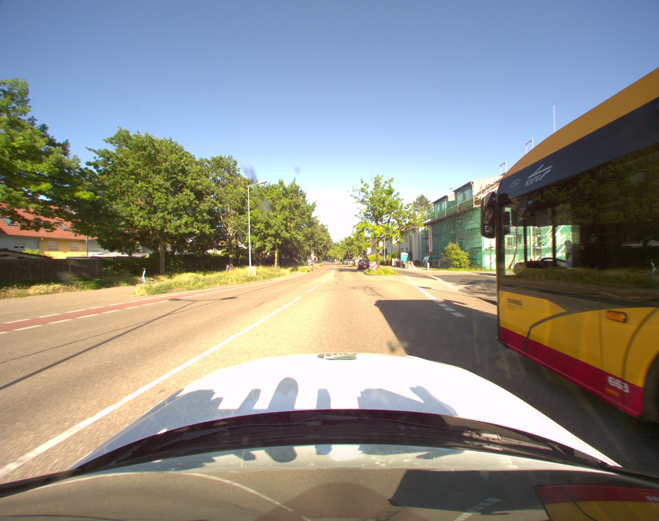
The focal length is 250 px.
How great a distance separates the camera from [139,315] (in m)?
7.87

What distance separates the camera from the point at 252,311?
7.80 metres

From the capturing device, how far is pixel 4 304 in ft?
36.4

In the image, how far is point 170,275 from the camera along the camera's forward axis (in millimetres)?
23129

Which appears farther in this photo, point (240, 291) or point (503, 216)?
point (240, 291)

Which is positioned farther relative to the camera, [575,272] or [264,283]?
[264,283]

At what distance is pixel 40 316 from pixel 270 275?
15.6 meters

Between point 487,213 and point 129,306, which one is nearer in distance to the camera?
point 487,213

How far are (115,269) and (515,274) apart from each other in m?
27.3

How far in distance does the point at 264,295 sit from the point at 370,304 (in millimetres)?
5292

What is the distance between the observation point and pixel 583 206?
7.84 feet

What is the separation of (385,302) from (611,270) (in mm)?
6700

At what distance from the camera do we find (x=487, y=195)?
3770 mm

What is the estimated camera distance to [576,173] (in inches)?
96.8

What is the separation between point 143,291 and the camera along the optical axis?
14.2 metres

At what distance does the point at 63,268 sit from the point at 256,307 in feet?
61.3

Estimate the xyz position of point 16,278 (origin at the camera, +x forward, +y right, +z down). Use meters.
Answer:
(14.83, -19.11, 1.13)

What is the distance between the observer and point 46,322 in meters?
7.51

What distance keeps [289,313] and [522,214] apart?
5.87 metres

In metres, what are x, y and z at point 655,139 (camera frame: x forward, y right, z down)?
(1.77, 2.31, -0.85)

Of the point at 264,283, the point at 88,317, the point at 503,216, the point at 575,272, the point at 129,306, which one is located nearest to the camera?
the point at 575,272

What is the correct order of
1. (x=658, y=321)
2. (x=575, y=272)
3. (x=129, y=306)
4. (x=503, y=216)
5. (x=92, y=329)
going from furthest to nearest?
(x=129, y=306), (x=92, y=329), (x=503, y=216), (x=575, y=272), (x=658, y=321)

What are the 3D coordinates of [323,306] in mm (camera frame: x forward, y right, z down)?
(8227, -369, 1547)
